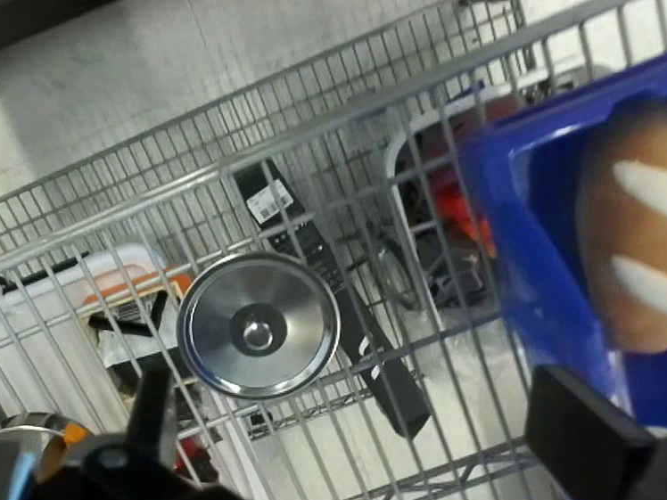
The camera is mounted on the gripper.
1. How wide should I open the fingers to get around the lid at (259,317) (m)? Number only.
0.099
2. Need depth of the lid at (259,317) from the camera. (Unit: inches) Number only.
15.6
